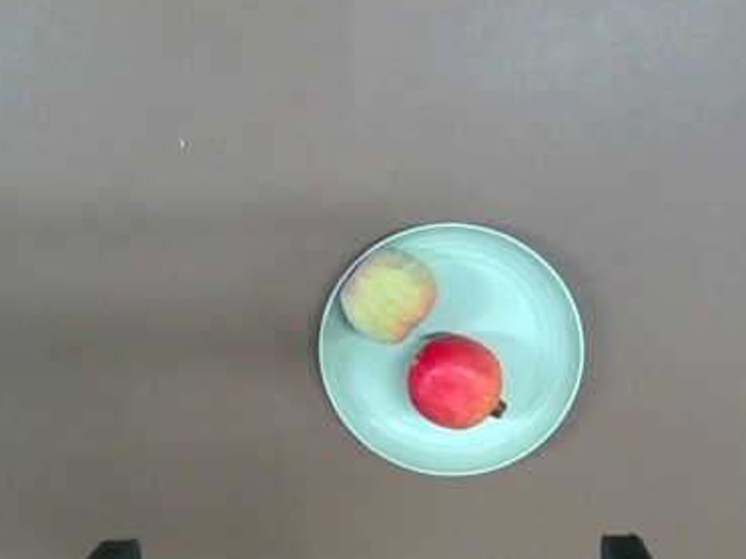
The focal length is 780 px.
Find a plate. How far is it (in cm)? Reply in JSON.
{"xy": [502, 295], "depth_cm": 66.9}
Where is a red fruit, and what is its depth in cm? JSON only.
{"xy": [456, 377], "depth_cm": 61.5}
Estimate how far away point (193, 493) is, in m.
0.735
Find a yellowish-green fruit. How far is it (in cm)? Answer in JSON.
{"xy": [390, 291], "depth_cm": 61.0}
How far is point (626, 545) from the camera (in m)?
0.141
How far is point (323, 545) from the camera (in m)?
0.740
